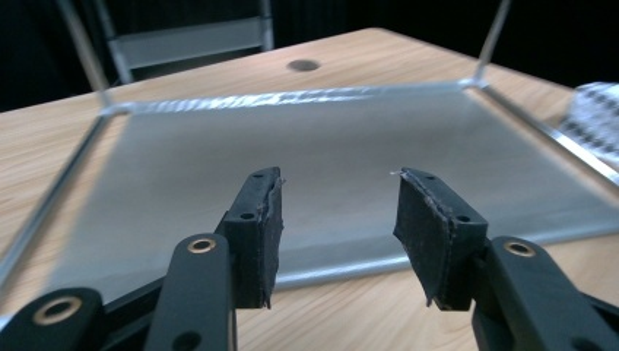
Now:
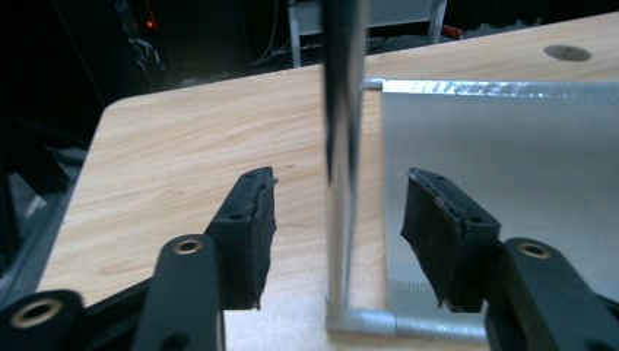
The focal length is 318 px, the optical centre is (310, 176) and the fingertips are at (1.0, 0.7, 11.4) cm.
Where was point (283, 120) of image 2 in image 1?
[14, 156]
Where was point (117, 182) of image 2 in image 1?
out of view
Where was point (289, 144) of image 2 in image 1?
[13, 178]
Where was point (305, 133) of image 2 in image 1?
[36, 166]
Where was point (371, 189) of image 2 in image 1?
[76, 210]
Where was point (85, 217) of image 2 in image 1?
out of view
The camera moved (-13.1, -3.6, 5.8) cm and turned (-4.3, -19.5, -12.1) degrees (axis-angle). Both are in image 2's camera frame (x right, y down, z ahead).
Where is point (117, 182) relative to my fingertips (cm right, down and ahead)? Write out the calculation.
In image 1: out of view, so can't triangulate
Estimated depth ≈ 26.5 cm
Right of the camera = (x − centre x) × depth / focal length = (117 − 310) × 26.5 / 318 = -16.1 cm
Down from the camera = (y − centre y) × depth / focal length = (182 − 176) × 26.5 / 318 = 0.5 cm
From the fingertips = (right, down, depth) − fingertips = (-16.1, 0.5, 26.5) − (1.0, 0.7, 11.4) = (-17.1, -0.2, 15.1) cm
Would the fingertips close on that exact spot? no
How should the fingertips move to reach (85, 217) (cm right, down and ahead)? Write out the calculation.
In image 1: out of view, so can't triangulate
Estimated depth ≈ 23.8 cm
Right of the camera ≈ -17.0 cm
Down from the camera ≈ 3.1 cm
From the fingertips = (right, down, depth) − fingertips = (-17.0, 3.1, 23.8) − (1.0, 0.7, 11.4) = (-18.0, 2.4, 12.4) cm
Would the fingertips close on that exact spot? no
